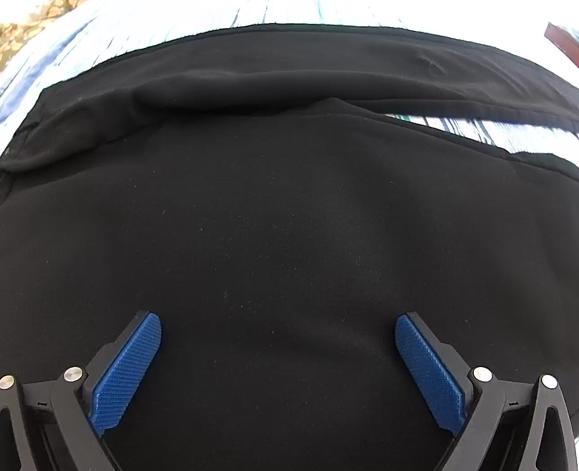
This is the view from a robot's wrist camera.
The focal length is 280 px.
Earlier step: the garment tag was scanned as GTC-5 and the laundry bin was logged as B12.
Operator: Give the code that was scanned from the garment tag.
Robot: GTC-5
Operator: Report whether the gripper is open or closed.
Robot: The gripper is open.
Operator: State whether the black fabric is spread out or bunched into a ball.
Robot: The black fabric is spread out.
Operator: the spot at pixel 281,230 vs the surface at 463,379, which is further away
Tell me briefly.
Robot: The spot at pixel 281,230 sits farther back.
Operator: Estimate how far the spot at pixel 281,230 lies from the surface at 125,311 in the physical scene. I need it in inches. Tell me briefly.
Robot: Just about 3.0 inches.
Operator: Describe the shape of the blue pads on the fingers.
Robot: Long strips with rounded ends
